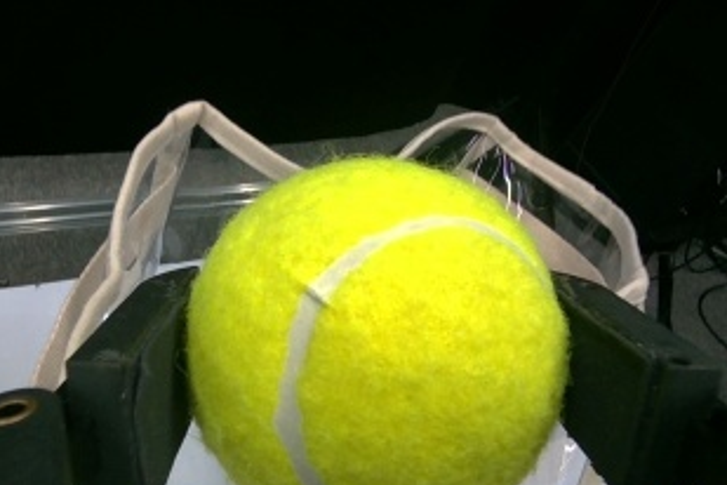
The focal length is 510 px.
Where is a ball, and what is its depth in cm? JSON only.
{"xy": [379, 344], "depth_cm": 5.2}
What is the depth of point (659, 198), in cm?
139.8
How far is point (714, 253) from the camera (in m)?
1.536
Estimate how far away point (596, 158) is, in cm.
142.9
